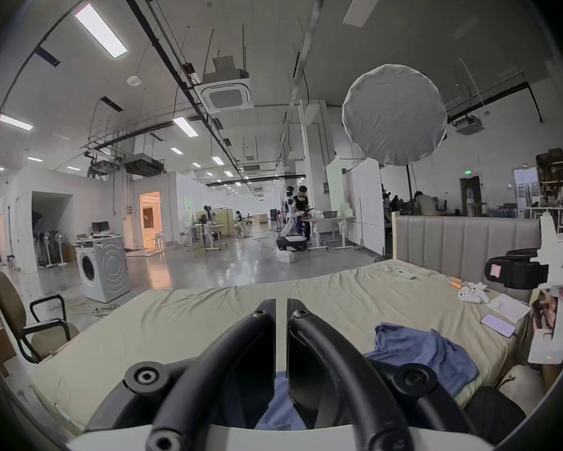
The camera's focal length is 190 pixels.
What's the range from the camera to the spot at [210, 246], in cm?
591.3 cm

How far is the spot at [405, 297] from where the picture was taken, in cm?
75.0 cm

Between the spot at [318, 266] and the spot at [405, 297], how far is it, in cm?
232.9 cm

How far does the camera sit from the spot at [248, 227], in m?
7.493 m

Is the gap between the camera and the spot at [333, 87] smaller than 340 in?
yes

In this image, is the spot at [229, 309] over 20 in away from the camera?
yes

